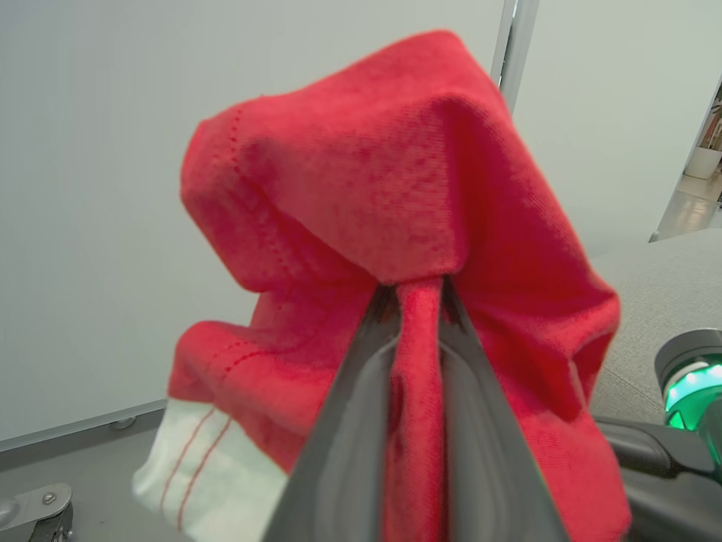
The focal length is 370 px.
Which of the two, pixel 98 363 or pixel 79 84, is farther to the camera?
pixel 98 363

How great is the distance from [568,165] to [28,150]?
0.99 meters

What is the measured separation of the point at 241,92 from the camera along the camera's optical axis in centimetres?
48.3

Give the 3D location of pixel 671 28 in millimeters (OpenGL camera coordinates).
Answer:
(775, 609, -789)

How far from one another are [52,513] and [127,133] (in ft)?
1.57

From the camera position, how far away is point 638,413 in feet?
1.19

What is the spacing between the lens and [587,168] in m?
0.89

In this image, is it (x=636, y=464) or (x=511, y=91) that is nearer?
(x=636, y=464)

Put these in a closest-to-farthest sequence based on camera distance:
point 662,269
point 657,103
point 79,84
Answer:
1. point 79,84
2. point 662,269
3. point 657,103

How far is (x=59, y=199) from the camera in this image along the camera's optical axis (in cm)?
45.5

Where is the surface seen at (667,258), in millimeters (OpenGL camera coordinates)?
(593, 23, -640)

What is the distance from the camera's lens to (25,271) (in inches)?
18.67

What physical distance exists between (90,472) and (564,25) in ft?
3.76

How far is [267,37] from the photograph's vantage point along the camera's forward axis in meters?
0.47

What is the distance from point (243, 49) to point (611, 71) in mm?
814

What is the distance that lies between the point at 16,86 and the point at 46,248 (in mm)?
183

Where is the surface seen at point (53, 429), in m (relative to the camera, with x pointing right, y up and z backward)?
(-0.456, -0.235, -0.583)

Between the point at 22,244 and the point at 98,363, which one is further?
the point at 98,363

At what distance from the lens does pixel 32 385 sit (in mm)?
539

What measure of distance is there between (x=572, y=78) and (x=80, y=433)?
1.17m

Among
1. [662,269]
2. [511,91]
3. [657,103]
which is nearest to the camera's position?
[662,269]

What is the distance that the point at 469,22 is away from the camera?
0.58 m

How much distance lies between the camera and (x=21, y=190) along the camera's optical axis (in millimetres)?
435
